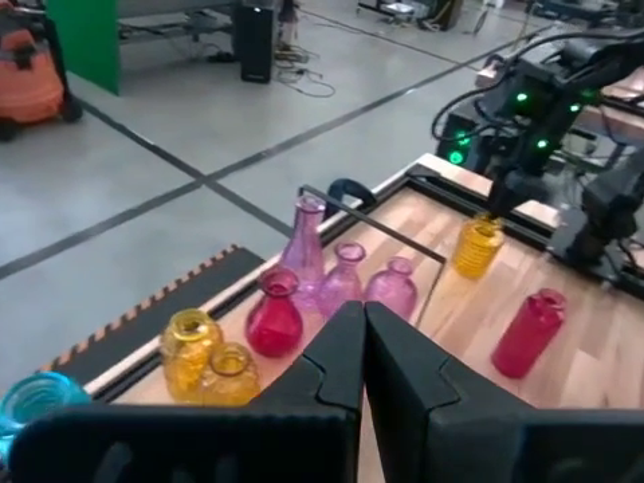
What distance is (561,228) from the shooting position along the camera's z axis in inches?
32.57

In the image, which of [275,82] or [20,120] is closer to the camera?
[20,120]

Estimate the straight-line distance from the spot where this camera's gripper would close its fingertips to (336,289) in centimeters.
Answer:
41.3

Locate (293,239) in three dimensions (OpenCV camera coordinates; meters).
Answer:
(-0.035, -0.002, 0.528)

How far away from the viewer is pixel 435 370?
2.71 inches

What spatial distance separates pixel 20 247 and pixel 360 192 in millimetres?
1662

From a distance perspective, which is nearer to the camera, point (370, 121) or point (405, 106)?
point (370, 121)

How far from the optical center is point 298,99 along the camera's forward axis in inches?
134.01

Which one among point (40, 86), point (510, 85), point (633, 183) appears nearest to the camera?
point (510, 85)

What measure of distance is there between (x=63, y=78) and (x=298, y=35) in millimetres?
2711

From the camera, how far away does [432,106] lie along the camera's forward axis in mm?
3660

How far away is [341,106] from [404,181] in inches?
104.04

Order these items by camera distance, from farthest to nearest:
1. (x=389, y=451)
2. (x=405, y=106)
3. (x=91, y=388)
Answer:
(x=405, y=106)
(x=91, y=388)
(x=389, y=451)

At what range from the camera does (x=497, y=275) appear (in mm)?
746

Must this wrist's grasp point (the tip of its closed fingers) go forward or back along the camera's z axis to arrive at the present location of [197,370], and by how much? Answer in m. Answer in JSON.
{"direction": "forward", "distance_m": 0.296}

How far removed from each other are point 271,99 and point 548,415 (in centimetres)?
350.2

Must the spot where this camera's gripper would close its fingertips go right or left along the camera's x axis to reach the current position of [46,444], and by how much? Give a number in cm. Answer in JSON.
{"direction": "left", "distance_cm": 3.3}

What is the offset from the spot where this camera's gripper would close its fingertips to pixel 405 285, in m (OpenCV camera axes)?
(0.080, 0.028, 0.363)

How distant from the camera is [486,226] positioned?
0.701 m

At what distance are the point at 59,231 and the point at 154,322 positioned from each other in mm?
720

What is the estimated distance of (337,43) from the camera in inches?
184.37

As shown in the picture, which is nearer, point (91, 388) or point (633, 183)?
point (91, 388)

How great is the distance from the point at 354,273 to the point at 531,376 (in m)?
0.299

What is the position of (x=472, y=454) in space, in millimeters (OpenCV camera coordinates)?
(17, 23, 47)

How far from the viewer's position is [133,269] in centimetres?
180.5

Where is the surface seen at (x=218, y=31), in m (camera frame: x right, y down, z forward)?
(-0.900, -1.820, 3.773)

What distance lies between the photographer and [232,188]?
2.356 metres
